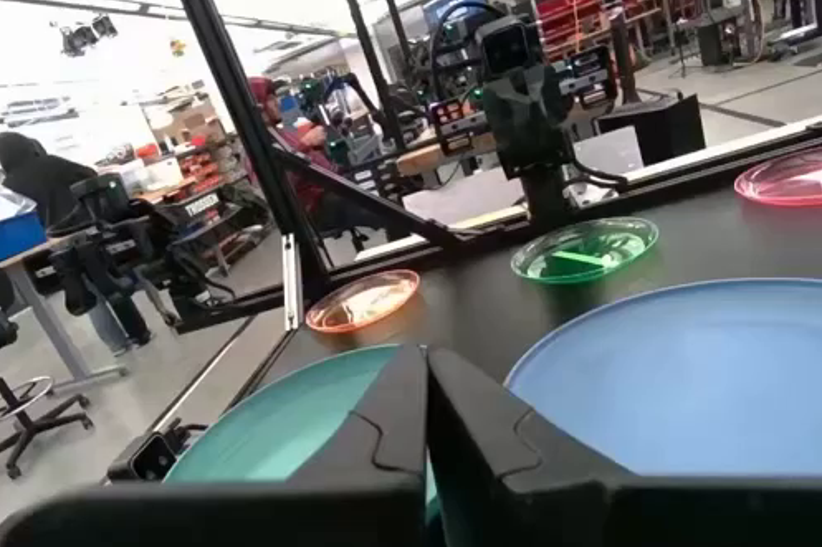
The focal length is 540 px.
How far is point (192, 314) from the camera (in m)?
0.868
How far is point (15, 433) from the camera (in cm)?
278.8
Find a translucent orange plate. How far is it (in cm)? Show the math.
Position in the image: (364, 301)
Edges: (309, 325), (419, 278)
Size in the image = √((419 - 309)² + (325 - 278)²) = 120 px
Real size ≈ 15.2 cm
Depth = focal length × real size / size in the image = 540 × 15.2 / 120 = 68.4 cm
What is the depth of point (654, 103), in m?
2.397
